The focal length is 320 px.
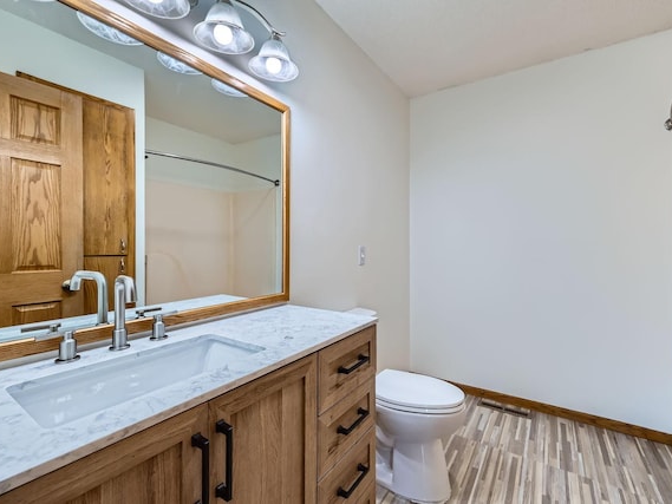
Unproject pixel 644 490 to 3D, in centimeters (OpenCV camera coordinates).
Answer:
(146, 113, 150)

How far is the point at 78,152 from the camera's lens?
3.06 feet

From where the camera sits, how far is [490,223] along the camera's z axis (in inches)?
93.2

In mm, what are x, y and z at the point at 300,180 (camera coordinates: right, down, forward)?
(-174, -360, 1614)

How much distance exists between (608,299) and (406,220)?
143cm

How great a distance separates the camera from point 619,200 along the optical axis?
197 centimetres

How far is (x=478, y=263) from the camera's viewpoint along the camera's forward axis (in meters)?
2.42

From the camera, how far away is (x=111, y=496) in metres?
0.52

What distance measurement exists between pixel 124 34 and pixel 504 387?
2.83m

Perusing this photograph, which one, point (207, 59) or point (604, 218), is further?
point (604, 218)

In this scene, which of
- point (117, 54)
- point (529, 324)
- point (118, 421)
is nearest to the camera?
point (118, 421)

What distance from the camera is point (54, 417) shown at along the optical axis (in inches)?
28.3

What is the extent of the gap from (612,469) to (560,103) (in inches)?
85.8

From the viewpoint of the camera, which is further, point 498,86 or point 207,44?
point 498,86

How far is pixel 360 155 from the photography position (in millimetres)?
2065

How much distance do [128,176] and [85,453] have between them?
32.9 inches

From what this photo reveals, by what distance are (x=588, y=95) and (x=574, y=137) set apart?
0.27 metres

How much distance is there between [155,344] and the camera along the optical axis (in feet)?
3.16

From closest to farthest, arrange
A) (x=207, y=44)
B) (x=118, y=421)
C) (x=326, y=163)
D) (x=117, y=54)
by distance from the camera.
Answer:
(x=118, y=421) < (x=117, y=54) < (x=207, y=44) < (x=326, y=163)

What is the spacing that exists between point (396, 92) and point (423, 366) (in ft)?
7.26

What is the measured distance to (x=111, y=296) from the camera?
1.01m

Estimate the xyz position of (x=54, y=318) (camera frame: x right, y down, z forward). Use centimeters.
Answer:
(-75, 18, 88)
